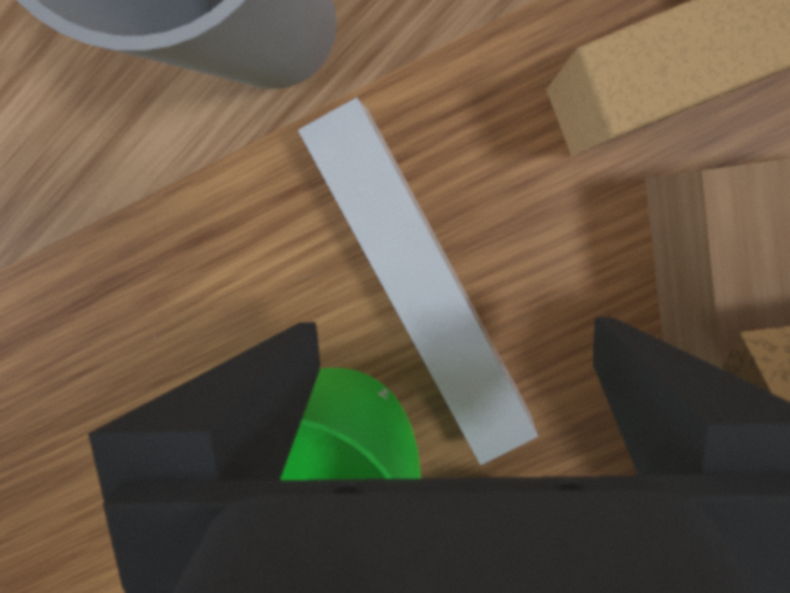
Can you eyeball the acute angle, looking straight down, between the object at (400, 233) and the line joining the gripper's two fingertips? 63°
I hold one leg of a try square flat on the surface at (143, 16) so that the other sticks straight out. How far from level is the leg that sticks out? 7°
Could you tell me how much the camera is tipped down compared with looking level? 78°
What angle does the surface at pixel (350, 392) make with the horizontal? 86°
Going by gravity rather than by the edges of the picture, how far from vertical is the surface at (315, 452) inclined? 90°
